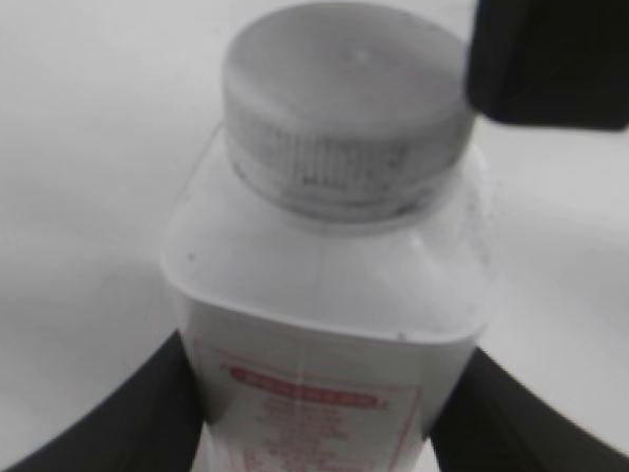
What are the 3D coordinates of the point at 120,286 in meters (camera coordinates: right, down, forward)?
(-0.064, 0.017, 0.173)

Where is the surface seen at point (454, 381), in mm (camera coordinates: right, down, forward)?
(25, 26, 94)

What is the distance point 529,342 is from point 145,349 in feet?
0.42

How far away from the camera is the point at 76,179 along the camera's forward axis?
0.647 feet

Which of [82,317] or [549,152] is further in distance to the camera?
[549,152]

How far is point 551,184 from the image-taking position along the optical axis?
23.8 cm

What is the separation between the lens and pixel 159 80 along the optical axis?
0.24m

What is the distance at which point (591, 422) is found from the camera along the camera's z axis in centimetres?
17.1

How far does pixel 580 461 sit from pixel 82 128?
208mm

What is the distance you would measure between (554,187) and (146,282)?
0.589 feet

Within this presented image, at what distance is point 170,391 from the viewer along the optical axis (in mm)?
90

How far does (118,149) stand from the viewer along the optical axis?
21.1 cm

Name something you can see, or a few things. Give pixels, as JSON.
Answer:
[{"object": "ribbed cap", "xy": [347, 114]}, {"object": "bottle", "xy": [320, 326]}]

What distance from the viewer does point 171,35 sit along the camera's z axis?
264 millimetres

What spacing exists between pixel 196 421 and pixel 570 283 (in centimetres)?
16.5

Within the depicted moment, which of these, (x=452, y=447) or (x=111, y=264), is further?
(x=111, y=264)

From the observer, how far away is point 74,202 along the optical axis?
7.51 inches
